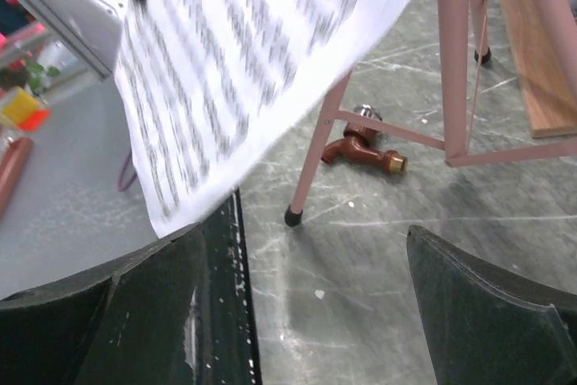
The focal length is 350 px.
> Is the page at x=231, y=64 right of the gripper or left of it?
left
> Tell me how much farther the gripper must advance to line up with the page at x=231, y=64. Report lengths in inches. No need to be exact.
approximately 4 inches
